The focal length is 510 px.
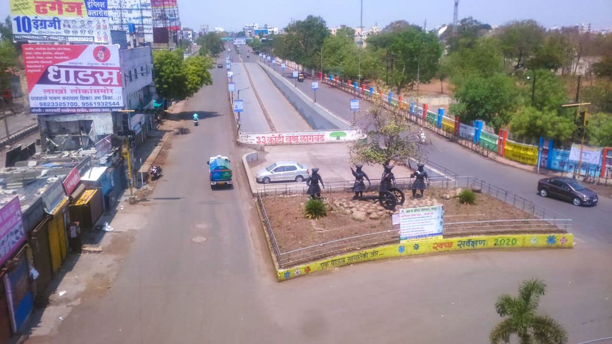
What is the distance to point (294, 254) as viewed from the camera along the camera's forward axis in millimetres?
16484

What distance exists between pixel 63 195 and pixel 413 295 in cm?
1178

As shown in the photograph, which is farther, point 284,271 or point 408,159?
point 408,159

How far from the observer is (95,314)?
43.4 ft

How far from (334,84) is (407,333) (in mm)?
60311

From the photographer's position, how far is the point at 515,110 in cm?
3938

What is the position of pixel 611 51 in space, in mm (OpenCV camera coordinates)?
(35675, -14091, 59344)

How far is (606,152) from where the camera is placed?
26031mm

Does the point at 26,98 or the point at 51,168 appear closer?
the point at 51,168

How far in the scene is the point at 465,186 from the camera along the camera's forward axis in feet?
83.5

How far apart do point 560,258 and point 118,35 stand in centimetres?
2825

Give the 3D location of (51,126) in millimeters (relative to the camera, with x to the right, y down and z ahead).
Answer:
(-13139, -2367, 26297)

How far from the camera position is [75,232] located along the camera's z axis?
669 inches

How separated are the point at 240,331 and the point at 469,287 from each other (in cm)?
683

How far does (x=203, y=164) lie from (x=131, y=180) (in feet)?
23.5

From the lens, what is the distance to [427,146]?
112ft

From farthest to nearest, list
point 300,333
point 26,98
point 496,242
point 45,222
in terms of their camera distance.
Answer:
point 26,98 → point 496,242 → point 45,222 → point 300,333

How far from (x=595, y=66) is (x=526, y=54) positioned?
16802 mm

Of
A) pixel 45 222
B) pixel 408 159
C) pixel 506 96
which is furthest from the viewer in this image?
pixel 506 96

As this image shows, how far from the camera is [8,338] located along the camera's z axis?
1182cm

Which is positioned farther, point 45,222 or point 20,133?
point 20,133

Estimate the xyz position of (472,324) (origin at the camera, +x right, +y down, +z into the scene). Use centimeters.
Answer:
(416, 381, 1269)

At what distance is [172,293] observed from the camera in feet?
47.0
